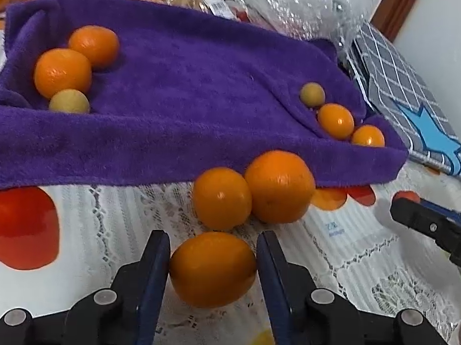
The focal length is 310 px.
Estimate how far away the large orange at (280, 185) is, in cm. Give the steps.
True span ≈ 4.1 cm
Endpoints: (273, 151), (289, 222)
Apparent span = √((289 - 273)² + (222 - 151)²) = 73 px
Depth = focal length × true span / apparent span = 310 × 4.1 / 73 = 17.4 cm
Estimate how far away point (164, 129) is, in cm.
15.3
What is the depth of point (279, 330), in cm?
7.6
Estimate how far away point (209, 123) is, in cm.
22.6
